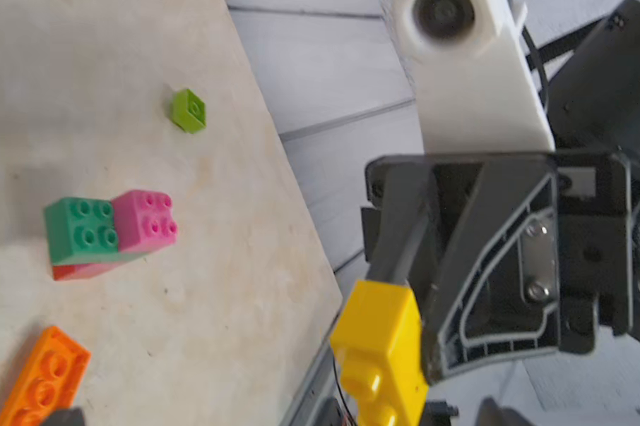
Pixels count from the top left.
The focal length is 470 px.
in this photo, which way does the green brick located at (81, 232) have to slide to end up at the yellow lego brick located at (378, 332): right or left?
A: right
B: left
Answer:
A: right
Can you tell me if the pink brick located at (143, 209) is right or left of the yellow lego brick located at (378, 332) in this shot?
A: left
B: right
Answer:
A: left
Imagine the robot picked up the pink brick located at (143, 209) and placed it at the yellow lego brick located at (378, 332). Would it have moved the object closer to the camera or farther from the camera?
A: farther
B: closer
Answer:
B: closer
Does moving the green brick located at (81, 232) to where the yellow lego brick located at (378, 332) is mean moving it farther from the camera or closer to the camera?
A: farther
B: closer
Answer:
B: closer
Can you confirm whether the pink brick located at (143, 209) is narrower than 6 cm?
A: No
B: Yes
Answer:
B: Yes
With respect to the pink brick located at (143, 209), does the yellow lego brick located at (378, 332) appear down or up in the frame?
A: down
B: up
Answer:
A: down
